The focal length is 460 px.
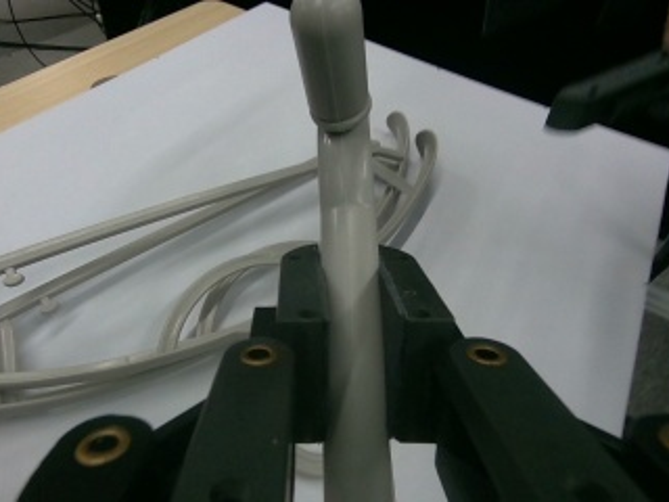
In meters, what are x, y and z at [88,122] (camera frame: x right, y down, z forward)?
(-0.217, -0.113, 0.385)

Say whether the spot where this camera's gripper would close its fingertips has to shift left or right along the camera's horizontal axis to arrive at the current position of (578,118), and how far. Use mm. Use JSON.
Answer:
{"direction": "right", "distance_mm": 93}

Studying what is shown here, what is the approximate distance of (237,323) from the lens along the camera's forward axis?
28.1 cm

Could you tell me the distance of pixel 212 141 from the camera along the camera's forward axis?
0.39 m

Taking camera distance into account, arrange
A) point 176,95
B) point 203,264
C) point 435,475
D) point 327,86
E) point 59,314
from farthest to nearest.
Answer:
point 176,95 → point 203,264 → point 59,314 → point 435,475 → point 327,86

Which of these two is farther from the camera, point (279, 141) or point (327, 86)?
point (279, 141)

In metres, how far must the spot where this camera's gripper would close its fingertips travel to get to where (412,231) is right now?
0.25

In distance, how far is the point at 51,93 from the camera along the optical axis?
1.427 ft

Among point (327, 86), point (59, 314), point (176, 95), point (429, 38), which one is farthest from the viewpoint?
point (429, 38)

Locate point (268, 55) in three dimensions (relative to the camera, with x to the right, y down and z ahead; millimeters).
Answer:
(-74, -217, 498)

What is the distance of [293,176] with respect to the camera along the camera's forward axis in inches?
13.85

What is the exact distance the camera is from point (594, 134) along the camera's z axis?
0.49 m

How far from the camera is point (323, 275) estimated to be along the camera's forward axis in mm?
98

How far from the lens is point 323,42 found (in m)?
0.09

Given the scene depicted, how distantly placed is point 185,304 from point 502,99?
1.363 ft

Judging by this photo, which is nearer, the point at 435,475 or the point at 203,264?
the point at 435,475

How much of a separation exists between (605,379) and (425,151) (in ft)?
0.69

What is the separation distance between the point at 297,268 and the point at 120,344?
8.18 inches

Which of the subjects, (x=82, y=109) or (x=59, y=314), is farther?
(x=82, y=109)

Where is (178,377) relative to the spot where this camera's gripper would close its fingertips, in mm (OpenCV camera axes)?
(-92, 65, 140)

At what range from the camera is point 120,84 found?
1.402ft

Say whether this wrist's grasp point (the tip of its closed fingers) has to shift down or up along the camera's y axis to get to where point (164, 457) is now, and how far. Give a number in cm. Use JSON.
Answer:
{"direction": "down", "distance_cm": 2.1}

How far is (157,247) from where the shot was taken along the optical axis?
310 mm

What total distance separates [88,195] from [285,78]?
9.41 inches

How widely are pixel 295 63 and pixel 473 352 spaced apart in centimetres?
48.0

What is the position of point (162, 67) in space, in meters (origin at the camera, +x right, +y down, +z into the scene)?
(-0.178, -0.188, 0.454)

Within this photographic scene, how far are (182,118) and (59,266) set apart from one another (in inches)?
7.20
